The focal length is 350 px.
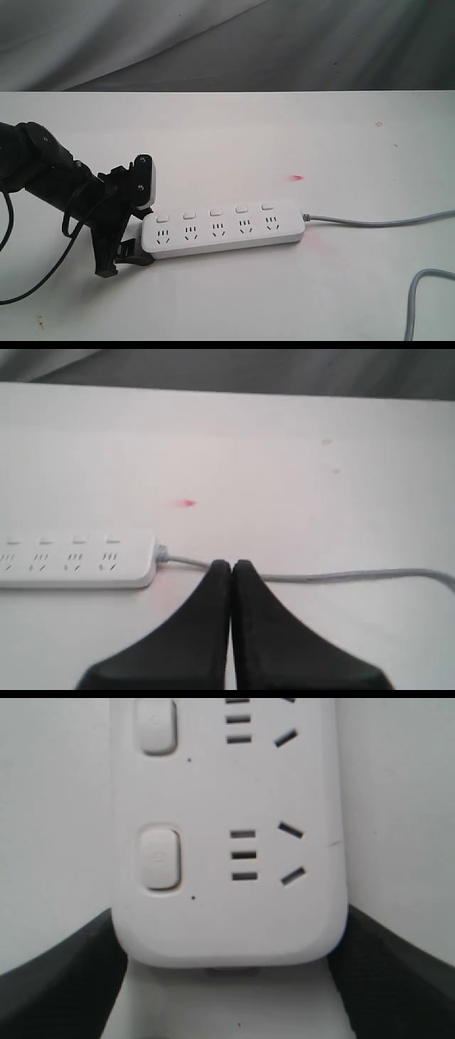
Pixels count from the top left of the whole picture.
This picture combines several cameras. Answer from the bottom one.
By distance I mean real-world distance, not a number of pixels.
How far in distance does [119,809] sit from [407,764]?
103 millimetres

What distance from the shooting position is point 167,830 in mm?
98

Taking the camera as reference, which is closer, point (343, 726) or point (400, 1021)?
point (400, 1021)

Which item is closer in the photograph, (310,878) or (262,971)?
(310,878)

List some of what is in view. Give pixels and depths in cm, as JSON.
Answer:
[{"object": "power strip", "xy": [234, 912], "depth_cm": 9.5}]

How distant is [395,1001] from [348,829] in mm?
77

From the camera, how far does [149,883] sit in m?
0.097

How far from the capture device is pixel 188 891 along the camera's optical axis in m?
0.096

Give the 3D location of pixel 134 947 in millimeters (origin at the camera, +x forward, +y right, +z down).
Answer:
(93, -24, 25)

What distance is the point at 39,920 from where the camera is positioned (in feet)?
0.445

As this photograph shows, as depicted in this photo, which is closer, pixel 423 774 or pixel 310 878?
pixel 310 878

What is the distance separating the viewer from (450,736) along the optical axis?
12.9cm

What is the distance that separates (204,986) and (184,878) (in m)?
0.051

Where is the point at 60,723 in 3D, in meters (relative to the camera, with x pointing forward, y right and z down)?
(0.141, -0.066, -0.052)

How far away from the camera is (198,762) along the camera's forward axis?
100 mm

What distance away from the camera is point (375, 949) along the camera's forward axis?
9.1 centimetres

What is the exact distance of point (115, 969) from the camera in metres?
0.078

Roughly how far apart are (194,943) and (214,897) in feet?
0.044
